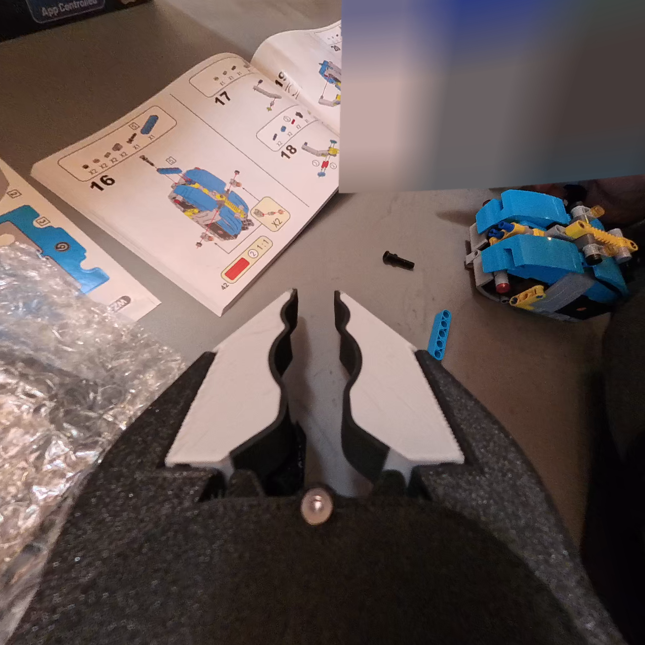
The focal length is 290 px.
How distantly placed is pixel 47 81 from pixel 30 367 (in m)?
0.198

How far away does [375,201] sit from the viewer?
0.229 m

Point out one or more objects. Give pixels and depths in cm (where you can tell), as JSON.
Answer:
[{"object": "sticker sheet", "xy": [53, 245], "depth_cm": 14.3}, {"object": "small blue beam", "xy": [439, 334], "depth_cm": 19.7}, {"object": "black pin", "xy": [397, 259], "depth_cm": 20.7}, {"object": "crumpled clear bag", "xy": [35, 367]}, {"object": "grey table", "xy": [348, 231], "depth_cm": 20.9}, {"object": "open instruction booklet", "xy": [186, 186], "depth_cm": 17.4}]

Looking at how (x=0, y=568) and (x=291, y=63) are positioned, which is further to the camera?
(x=291, y=63)

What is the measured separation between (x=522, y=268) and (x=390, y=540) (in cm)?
19.6

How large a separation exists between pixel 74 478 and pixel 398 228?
229 millimetres

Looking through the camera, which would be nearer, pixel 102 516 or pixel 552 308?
pixel 102 516

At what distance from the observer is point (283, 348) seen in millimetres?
102

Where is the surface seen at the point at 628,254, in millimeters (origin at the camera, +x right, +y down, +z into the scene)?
(203, -46, 191)

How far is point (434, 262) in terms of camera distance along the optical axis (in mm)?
225

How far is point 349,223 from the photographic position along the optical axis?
212mm

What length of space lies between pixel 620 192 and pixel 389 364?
0.275m

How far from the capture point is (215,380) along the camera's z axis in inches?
3.25

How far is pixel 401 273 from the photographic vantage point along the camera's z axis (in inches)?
8.28

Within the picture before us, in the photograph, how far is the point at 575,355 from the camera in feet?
0.778

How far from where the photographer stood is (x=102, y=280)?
0.474 ft

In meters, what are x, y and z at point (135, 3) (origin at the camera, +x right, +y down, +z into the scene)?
(-0.145, -0.249, 0.219)

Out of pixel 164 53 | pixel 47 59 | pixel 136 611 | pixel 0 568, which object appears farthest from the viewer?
pixel 164 53
